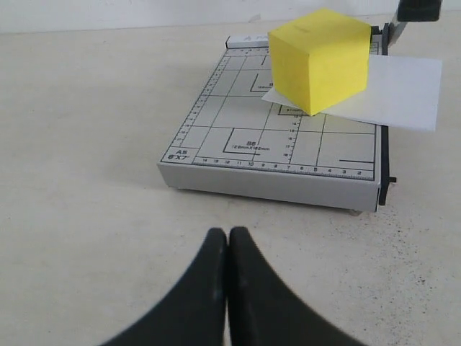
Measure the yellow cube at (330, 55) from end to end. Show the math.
Physical size ≈ 9.0 cm
Endpoints: (273, 79), (369, 40)
Apparent size = √((369 - 273)² + (79 - 40)²) = 104 px
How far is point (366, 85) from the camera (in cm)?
32.7
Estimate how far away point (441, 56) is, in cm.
40.0
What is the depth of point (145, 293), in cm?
26.1
